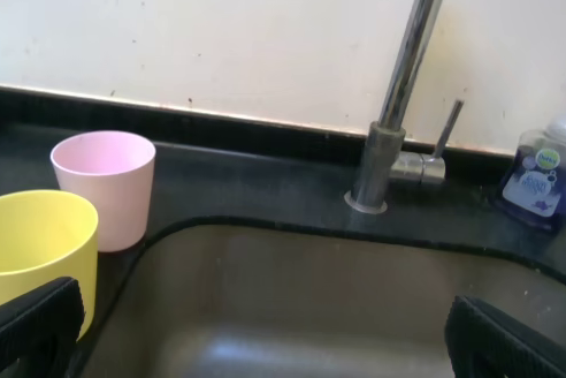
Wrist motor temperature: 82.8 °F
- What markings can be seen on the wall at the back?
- Small dark specks
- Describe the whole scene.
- A metal sink is set into a dark countertop, with a chrome faucet behind it and a pale wall at the back. A yellow cup and a pink cup stand to the left, and a bottle with a purple and white label is on the right. Two black gripper fingers show at the lower edges of the view.
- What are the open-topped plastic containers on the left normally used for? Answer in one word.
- Drinking
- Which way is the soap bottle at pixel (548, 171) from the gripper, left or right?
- right
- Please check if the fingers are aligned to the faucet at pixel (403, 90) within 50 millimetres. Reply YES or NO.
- NO
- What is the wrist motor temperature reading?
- 82.8 °F
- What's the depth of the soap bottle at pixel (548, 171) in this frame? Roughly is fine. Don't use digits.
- three hundred sixty-six millimetres
